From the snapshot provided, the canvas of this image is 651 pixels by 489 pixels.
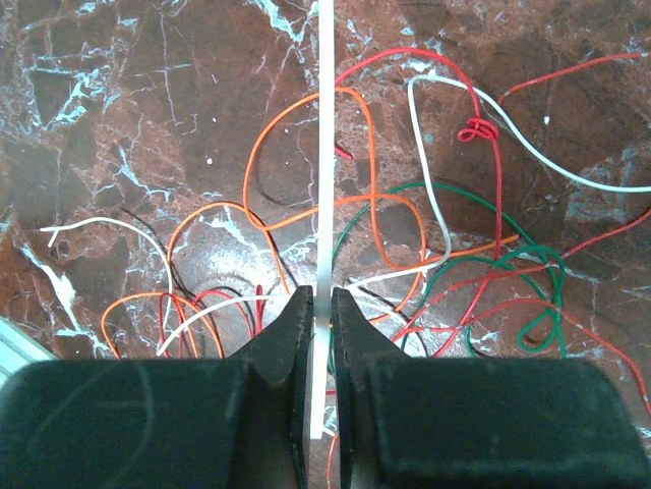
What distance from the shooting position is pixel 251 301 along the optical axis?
0.251 metres

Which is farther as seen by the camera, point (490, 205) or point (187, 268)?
point (187, 268)

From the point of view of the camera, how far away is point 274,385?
0.141 ft

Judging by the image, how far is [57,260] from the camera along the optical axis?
30.5cm

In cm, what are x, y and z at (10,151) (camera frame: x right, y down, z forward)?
(-24.5, -7.4, 30.5)

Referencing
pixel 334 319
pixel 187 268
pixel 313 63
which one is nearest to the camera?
pixel 334 319

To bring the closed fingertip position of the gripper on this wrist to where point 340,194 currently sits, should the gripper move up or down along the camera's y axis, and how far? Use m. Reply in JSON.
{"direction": "up", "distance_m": 0.047}

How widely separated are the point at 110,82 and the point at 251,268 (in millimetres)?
157

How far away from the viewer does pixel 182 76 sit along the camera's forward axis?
0.243 m

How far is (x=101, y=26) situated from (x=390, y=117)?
0.667 ft

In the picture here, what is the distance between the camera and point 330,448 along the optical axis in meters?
0.247

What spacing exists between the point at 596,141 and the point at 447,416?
7.57 inches

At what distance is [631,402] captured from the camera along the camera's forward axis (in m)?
0.187

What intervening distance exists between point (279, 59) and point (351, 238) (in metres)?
0.107

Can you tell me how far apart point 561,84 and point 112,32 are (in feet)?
0.872

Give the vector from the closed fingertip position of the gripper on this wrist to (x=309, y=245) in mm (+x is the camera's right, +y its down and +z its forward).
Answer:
(-5, -20, 82)

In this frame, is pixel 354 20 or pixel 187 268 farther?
pixel 187 268

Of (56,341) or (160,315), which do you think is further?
(56,341)

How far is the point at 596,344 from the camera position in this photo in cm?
18.8

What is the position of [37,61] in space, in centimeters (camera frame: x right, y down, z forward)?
(-20.7, -13.2, 28.2)

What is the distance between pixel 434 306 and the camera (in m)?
0.212

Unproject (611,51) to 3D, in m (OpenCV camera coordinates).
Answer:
(0.122, -0.084, 0.169)

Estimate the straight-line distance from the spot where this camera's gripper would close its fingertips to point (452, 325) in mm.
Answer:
97

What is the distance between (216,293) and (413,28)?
191mm

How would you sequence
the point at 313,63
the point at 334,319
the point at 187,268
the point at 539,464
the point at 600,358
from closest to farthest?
the point at 539,464, the point at 334,319, the point at 600,358, the point at 313,63, the point at 187,268

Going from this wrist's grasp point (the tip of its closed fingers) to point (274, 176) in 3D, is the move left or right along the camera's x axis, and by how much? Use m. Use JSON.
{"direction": "left", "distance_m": 0.026}

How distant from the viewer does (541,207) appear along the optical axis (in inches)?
7.38
